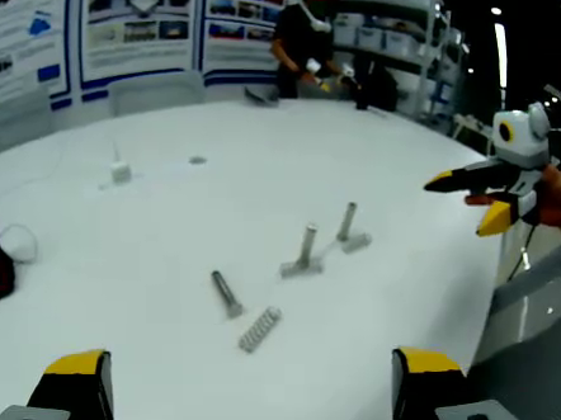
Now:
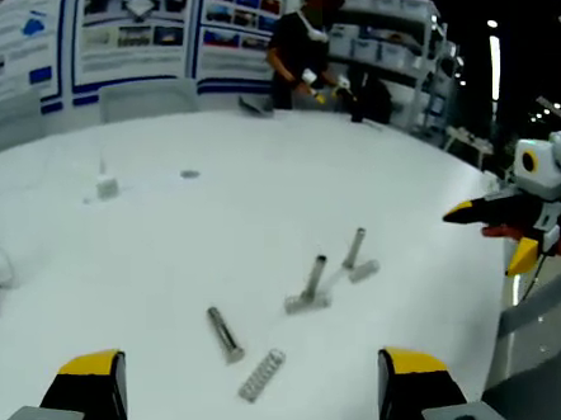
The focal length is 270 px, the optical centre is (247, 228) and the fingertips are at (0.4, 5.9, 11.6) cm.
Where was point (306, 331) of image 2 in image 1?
[301, 294]
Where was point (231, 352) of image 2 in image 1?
[231, 307]
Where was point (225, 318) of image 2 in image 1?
[227, 279]
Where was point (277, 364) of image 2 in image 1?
[274, 320]
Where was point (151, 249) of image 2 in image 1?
[161, 226]
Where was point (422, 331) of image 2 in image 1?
[414, 299]
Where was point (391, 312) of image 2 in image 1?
[384, 281]
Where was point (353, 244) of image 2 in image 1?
[345, 218]
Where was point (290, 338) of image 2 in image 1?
[286, 298]
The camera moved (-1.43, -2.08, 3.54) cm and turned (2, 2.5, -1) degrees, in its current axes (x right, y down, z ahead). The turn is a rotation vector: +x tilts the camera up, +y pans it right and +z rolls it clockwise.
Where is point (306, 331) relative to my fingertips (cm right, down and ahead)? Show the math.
In image 1: (301, 294)
Lens distortion: too large to triangulate
Estimated depth ≈ 25.4 cm
Right of the camera ≈ 5.9 cm
Down from the camera ≈ 10.4 cm
Offset = (right, down, depth) − fingertips = (5.9, 10.4, 25.4) − (0.4, 5.9, 11.6) = (5.5, 4.5, 13.8) cm
Is that point where the fingertips would close? no
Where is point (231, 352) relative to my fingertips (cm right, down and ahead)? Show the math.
In image 1: (231, 307)
Lens distortion: too large to triangulate
Estimated depth ≈ 21.8 cm
Right of the camera ≈ -1.4 cm
Down from the camera ≈ 10.8 cm
Offset = (right, down, depth) − fingertips = (-1.4, 10.8, 21.8) − (0.4, 5.9, 11.6) = (-1.8, 4.9, 10.2) cm
Is that point where the fingertips would close? no
